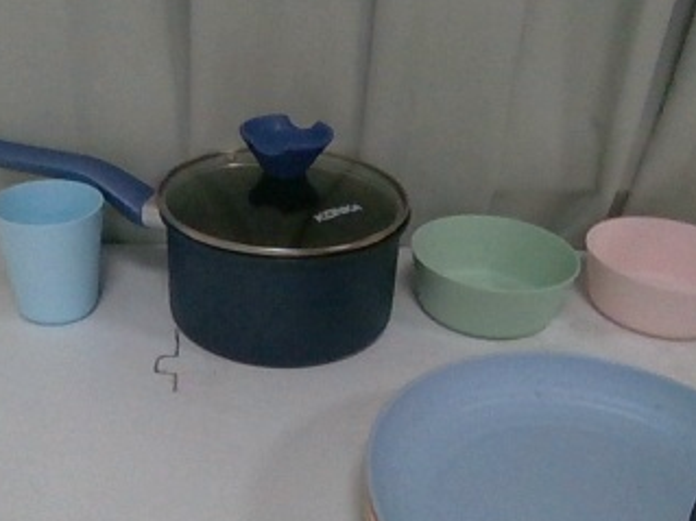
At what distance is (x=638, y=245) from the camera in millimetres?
717

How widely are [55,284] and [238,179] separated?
0.469 feet

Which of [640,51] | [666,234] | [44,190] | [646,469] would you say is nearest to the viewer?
[646,469]

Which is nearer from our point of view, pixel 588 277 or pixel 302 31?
pixel 302 31

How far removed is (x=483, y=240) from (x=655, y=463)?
0.244 meters

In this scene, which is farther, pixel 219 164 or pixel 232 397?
pixel 219 164

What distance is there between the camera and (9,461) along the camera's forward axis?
46.4 cm

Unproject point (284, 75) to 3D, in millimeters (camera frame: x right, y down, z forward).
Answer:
(-46, -131, 624)

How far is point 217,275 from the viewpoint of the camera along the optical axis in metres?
0.538

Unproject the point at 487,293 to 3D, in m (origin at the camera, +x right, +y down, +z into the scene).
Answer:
(0.091, 0.023, 0.598)

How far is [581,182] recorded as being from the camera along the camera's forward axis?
71.8 cm

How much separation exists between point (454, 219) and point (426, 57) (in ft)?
0.424

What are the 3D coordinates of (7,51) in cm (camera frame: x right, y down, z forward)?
(-23.6, -14.6, 58.7)

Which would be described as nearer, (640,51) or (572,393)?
(572,393)

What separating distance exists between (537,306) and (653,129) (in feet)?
0.622

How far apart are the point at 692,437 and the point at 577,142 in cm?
27.1

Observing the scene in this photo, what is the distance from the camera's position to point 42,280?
56.6 centimetres

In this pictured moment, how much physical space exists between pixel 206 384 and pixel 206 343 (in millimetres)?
38

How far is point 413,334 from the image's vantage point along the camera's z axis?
2.039 feet

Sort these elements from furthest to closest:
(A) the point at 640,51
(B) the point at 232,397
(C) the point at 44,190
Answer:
1. (A) the point at 640,51
2. (C) the point at 44,190
3. (B) the point at 232,397

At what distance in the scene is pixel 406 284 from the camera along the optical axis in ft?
2.234

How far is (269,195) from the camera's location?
575mm

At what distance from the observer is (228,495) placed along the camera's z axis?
0.457 m
